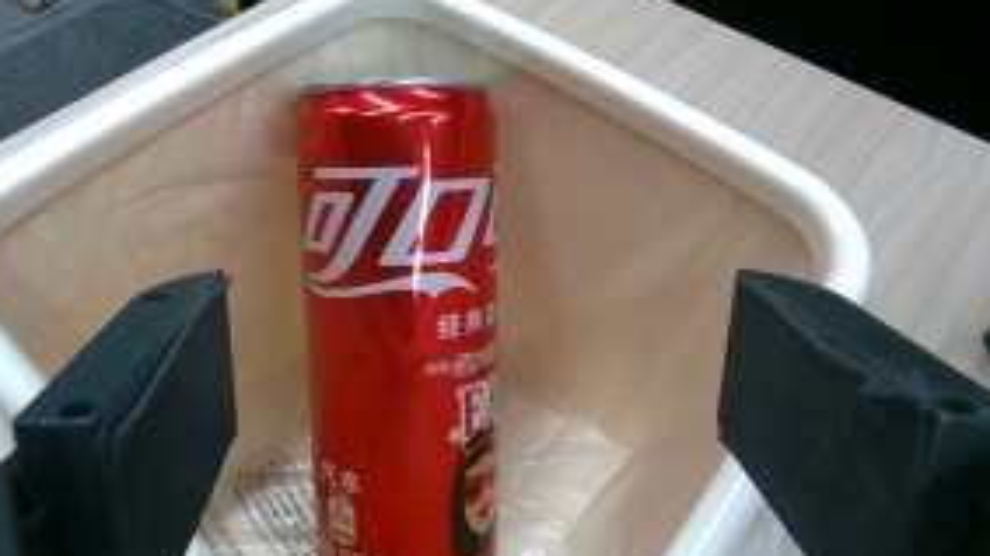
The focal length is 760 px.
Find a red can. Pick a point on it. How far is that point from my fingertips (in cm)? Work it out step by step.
Where the fingertips would meet: pixel (488, 320), depth: about 11.4 cm
Red can: pixel (400, 131), depth: about 19.2 cm
Forward = object depth - fingertip depth = 19.2 - 11.4 = 7.8 cm
Right of the fingertips: about -1.5 cm
Down from the fingertips: about -4.3 cm
Total distance = sqrt(forward^2 + right^2 + down^2) = sqrt(7.8^2 + (-1.5)^2 + (-4.3)^2) = 9.0 cm
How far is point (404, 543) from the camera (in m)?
0.207
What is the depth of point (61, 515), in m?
0.066
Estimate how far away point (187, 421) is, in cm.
8.0
